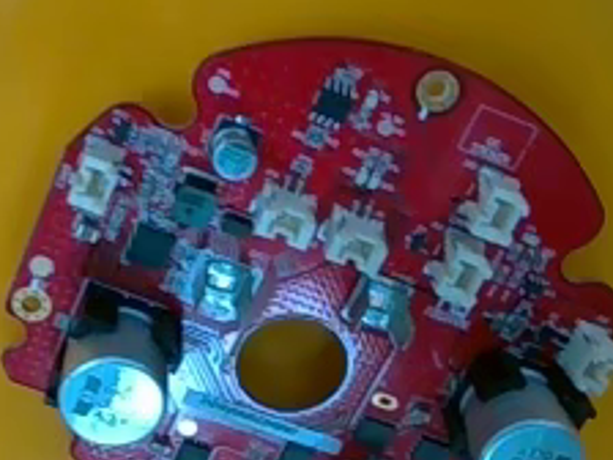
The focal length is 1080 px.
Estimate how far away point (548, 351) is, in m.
0.170
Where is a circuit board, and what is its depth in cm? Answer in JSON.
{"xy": [417, 217], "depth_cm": 16.0}
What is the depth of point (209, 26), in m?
0.165
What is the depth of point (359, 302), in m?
0.164
